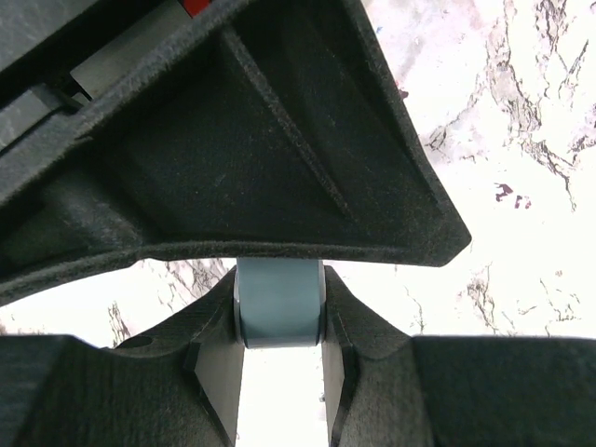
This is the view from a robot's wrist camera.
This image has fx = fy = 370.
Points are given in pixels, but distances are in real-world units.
Q1. Kindly provide the distance between point (67, 171) and point (459, 88).
A1. From point (67, 171) to point (459, 88) it is 20 cm.

Q2. Say how far point (109, 376) is from point (70, 297).
A2. The distance of point (109, 376) from point (70, 297) is about 32 cm.

Q3. depth of point (226, 295)
A3. Seen from the camera, point (226, 295) lies at a depth of 11 cm.

